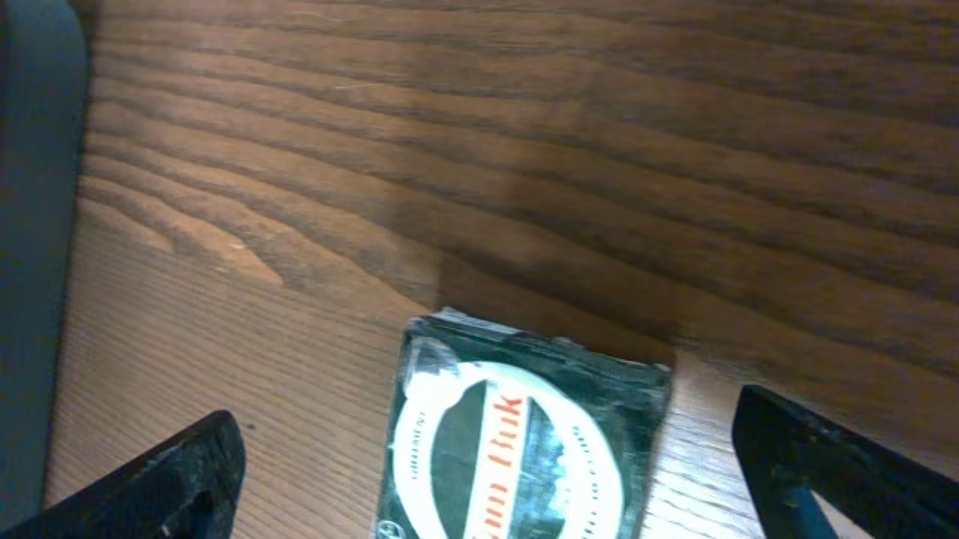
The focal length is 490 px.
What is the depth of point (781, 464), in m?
0.080
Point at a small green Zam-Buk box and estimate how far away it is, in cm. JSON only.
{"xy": [528, 413], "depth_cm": 10.6}
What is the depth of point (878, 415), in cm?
10.0
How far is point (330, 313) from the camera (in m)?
0.160
